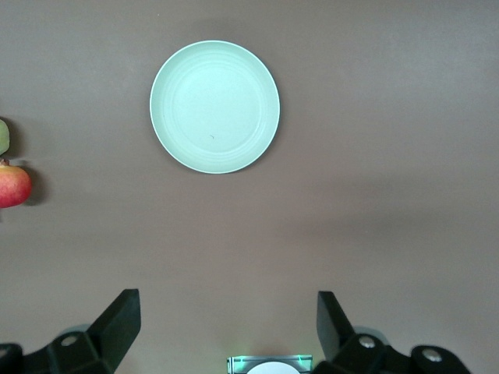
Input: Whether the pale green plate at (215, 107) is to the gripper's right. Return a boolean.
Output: false
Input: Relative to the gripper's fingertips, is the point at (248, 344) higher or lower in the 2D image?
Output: lower
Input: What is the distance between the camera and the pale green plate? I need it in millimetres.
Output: 541 millimetres
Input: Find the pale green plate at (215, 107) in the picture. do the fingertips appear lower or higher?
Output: lower
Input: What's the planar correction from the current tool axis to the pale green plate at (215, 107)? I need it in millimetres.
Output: 50 millimetres left / 160 millimetres up
